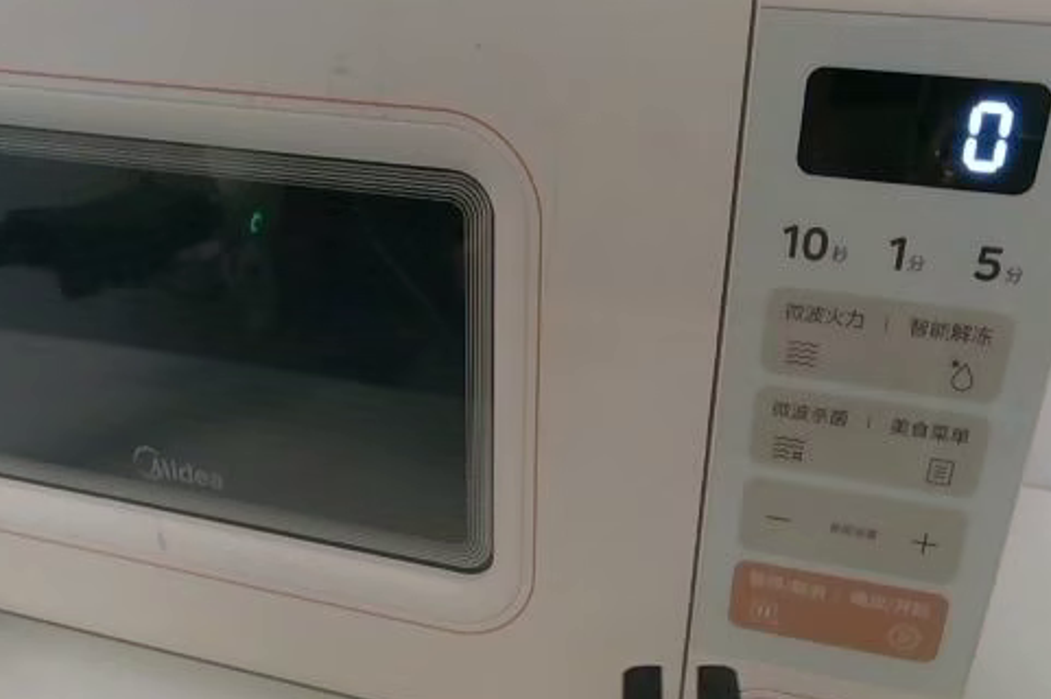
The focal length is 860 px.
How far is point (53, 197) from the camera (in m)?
0.255
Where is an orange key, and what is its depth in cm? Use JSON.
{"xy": [840, 610], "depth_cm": 24.0}
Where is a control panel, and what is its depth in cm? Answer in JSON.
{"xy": [901, 416], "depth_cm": 21.5}
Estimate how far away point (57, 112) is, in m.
0.241
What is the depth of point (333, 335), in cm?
25.3
